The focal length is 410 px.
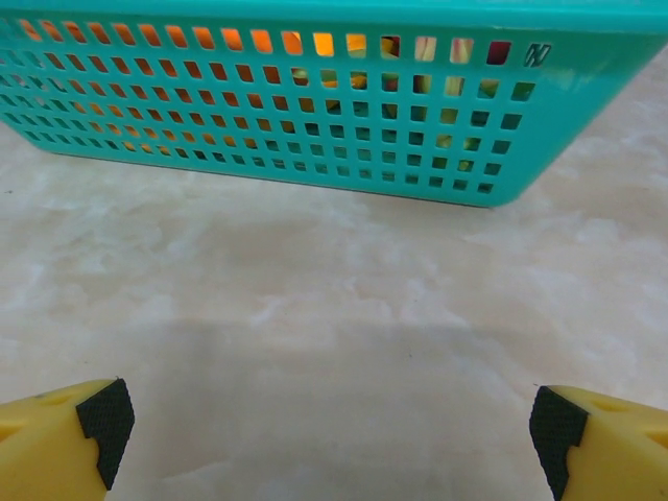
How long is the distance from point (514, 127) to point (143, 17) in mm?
128

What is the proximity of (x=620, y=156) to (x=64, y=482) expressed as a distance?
26.5cm

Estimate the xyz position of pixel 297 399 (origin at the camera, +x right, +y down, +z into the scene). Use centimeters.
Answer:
(-1.1, 5.3, 14.9)

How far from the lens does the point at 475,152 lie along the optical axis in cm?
16.0

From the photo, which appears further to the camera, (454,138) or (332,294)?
(332,294)

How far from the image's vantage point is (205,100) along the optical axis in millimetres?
167

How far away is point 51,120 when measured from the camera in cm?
20.8

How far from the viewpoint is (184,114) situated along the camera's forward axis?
0.178 meters

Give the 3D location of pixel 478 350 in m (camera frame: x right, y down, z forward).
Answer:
(0.058, 0.037, 0.156)

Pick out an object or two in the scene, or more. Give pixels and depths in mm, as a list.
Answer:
- teal basket (314, 116): 162 mm

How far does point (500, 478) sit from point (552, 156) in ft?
0.378

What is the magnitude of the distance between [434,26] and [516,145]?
65 mm

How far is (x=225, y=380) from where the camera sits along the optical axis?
0.156 metres

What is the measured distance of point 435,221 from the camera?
0.197m

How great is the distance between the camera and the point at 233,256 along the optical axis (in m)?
0.193

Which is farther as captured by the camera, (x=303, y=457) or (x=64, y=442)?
(x=303, y=457)

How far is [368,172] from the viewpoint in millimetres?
196

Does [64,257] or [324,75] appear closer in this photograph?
[324,75]
